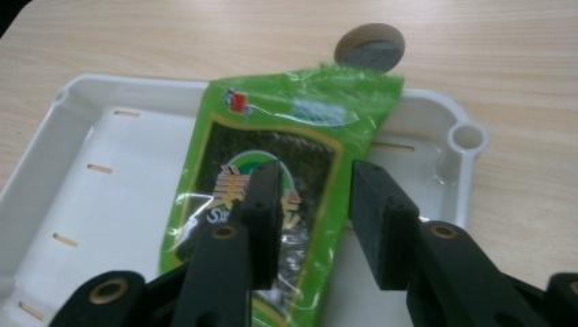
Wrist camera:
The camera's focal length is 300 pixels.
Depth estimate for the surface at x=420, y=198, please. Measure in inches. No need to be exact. 7
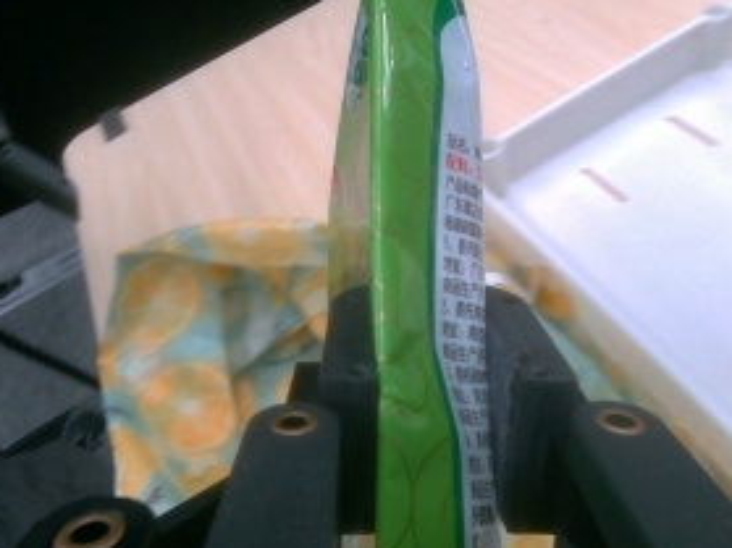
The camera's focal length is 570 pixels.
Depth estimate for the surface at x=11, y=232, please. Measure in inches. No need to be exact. 55
